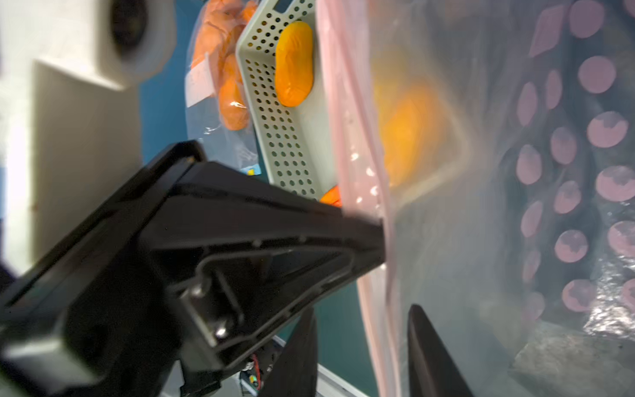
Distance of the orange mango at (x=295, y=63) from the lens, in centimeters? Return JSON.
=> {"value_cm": 42.9}
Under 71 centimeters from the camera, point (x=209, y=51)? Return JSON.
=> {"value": true}
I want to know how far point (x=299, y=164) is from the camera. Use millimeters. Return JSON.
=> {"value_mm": 447}
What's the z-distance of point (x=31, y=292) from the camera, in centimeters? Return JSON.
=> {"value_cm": 8.5}
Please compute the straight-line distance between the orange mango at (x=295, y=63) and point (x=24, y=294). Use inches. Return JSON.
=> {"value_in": 16.0}
